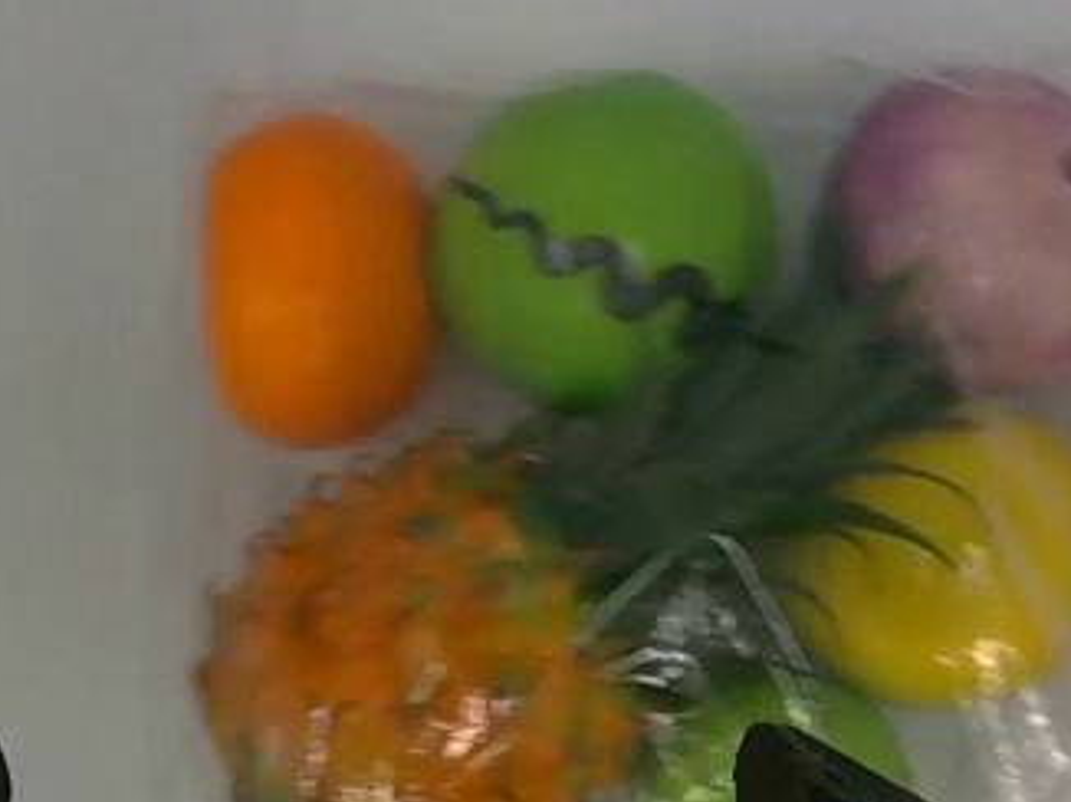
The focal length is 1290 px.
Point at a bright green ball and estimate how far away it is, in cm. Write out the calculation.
Position in the image: (638, 169)
Edges: (455, 335), (733, 120)
Apparent size = sqrt((733 - 455)^2 + (335 - 120)^2) = 351 px
True size: about 7.9 cm
Depth = focal length * true size / apparent size = 1290 * 7.9 / 351 = 29.0 cm
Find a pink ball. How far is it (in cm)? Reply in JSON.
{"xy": [980, 182], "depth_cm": 27.9}
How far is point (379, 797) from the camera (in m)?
0.279
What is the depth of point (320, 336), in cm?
30.4
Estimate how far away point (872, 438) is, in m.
0.284
